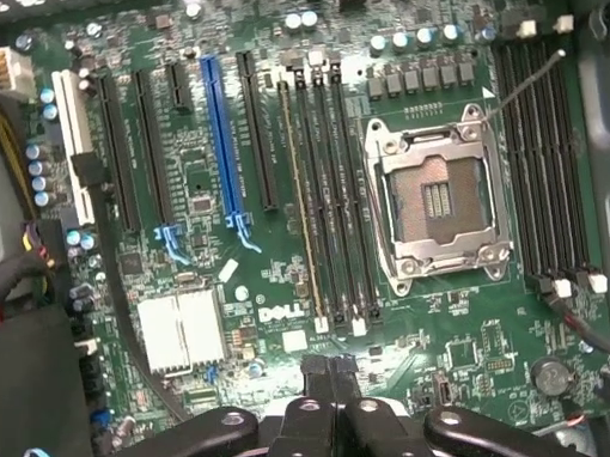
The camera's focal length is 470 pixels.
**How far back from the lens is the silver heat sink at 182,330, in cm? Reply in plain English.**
It's roughly 26.9 centimetres from the lens.

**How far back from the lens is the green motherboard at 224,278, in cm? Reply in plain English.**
It's roughly 27.6 centimetres from the lens.

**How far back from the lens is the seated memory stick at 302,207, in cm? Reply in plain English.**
It's roughly 26.9 centimetres from the lens.

